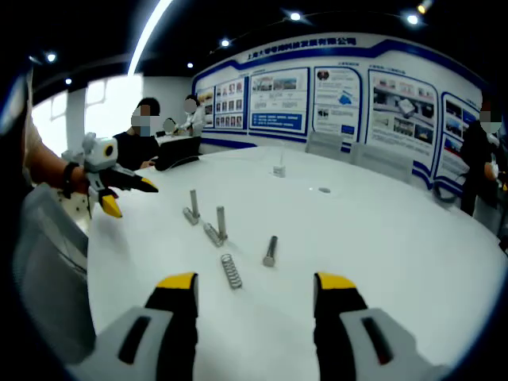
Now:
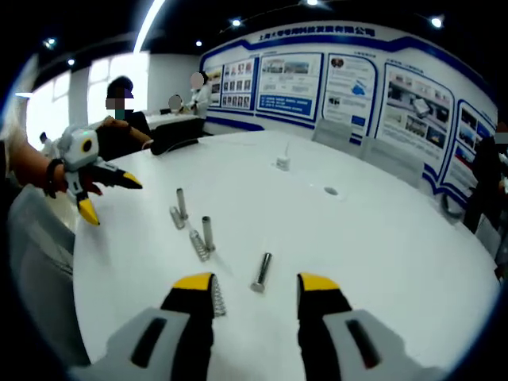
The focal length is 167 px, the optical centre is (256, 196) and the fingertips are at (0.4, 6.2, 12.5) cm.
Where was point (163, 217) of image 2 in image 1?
[176, 216]
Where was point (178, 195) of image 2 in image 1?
[191, 196]
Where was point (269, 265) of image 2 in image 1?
[276, 245]
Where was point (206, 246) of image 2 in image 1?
[220, 235]
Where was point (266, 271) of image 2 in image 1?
[274, 249]
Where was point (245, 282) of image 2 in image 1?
[257, 260]
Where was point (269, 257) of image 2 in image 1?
[276, 239]
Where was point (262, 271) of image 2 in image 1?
[271, 248]
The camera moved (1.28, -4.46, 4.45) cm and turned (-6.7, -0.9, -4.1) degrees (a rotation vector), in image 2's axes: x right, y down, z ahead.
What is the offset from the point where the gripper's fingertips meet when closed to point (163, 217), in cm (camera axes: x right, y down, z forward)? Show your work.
Match in image 1: (176, 216)
Lens distortion: significant, but it mostly cancels in the depth
With the camera's turn undone = (176, 216) rotated by (6.7, 0.9, 4.1) degrees = (179, 191)
Parallax in y = 191 - 217 = -26 px
Pixels from centre = 191 - 196 = -5 px
Depth = (focal length · move down - pixels from centre · move ahead) / parallax = (167 · (-4.46) - (-5) · 4.45) / (-26) = (-744.82 - (-22.25)) / (-26) = -722.57 / (-26) = 27.8 cm
Right of the camera ≈ -17.7 cm
Down from the camera ≈ 3.9 cm
From the fingertips = (right, down, depth) - fingertips = (-17.7, 3.9, 27.8) - (0.4, 6.2, 12.5) = (-18.1, -2.3, 15.3) cm
If I closed now, would that point be between the fingertips? no
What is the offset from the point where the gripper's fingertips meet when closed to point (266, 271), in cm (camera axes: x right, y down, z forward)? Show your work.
Match in image 1: (274, 249)
Lens distortion: too large to triangulate
Depth by eye ≈ 19.6 cm
Right of the camera ≈ 1.2 cm
Down from the camera ≈ 9.6 cm
From the fingertips = (right, down, depth) - fingertips = (1.2, 9.6, 19.6) - (0.4, 6.2, 12.5) = (0.8, 3.4, 7.1) cm
If I closed now, would that point be between the fingertips? no
